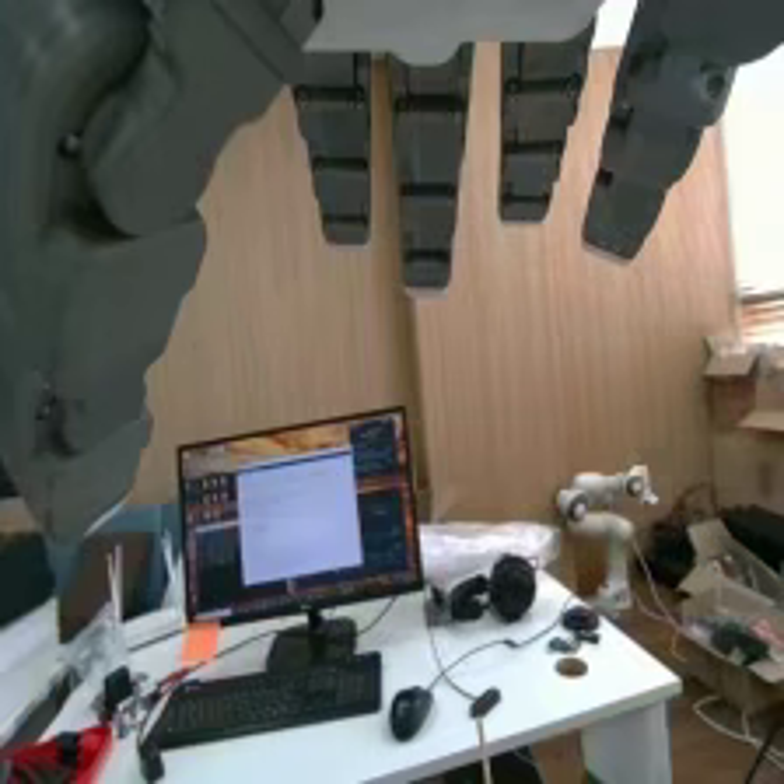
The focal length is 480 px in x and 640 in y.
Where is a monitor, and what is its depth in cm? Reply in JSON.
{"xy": [313, 519], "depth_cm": 109.9}
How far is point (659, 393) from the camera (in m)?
2.934
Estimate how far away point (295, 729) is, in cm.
85.8
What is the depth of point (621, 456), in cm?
287.7
